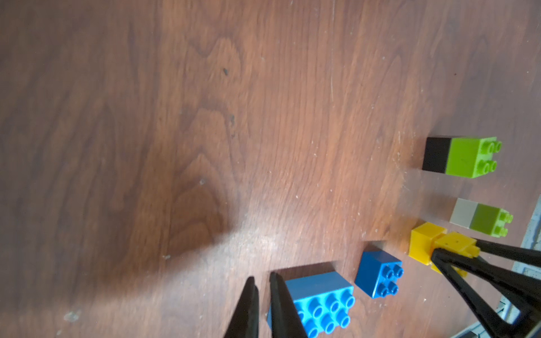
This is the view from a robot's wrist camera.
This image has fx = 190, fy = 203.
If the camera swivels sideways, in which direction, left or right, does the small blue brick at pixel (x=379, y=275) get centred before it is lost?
right
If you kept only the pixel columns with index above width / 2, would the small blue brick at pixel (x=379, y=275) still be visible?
yes
